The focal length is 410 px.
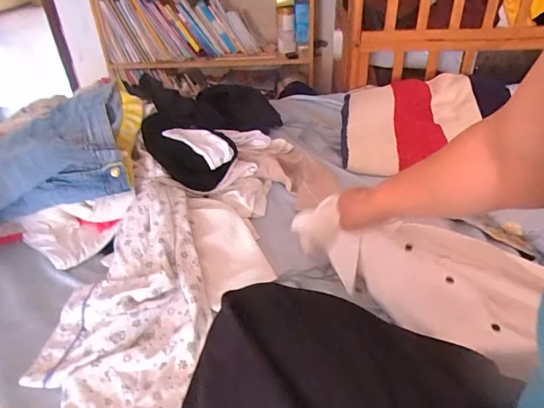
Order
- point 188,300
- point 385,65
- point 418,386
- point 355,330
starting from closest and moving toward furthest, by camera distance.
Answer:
1. point 418,386
2. point 355,330
3. point 188,300
4. point 385,65

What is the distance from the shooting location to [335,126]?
1.149 meters

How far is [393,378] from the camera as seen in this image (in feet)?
1.186

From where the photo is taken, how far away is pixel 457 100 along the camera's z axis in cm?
106.2

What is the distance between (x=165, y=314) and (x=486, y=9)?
1.151 metres

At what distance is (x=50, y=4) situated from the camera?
2306mm

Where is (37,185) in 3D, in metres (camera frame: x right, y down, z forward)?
(-0.410, -0.033, 0.718)

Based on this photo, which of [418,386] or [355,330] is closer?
[418,386]

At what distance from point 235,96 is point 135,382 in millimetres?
823

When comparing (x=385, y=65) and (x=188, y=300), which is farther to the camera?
(x=385, y=65)

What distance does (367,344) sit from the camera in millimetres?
390

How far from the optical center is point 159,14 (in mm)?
1617

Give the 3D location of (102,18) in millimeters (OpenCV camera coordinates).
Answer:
(-660, -722, 1600)

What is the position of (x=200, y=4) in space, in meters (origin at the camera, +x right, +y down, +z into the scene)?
(-0.276, -0.773, 1.588)

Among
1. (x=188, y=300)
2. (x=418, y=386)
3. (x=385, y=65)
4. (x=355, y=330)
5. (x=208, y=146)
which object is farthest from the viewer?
(x=385, y=65)

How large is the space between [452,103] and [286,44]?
2.808 feet

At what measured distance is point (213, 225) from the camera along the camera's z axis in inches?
29.85

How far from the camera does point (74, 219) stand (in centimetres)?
77.6

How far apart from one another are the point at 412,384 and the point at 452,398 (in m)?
0.033

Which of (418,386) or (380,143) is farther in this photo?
(380,143)

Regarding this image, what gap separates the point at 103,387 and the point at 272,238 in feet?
1.201

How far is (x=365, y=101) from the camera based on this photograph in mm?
1106

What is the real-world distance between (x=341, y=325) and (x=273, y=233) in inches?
15.11
